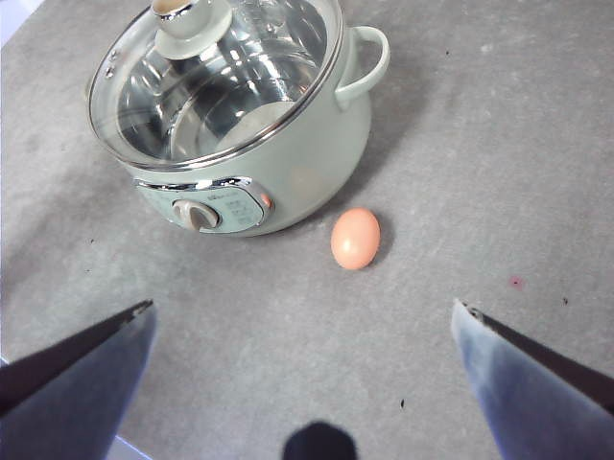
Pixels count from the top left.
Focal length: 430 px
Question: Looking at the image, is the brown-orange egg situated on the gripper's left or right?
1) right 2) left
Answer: 1)

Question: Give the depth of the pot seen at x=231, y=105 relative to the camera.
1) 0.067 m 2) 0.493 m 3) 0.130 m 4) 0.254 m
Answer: 2)

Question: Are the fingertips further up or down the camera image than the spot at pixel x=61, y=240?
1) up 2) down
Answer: 2)

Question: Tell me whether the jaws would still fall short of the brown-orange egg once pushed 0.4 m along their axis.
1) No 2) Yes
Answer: 1)

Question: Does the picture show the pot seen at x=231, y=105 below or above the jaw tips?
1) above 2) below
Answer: 1)

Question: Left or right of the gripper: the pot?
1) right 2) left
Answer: 2)

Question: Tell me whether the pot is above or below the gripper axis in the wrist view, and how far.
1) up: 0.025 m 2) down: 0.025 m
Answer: 1)

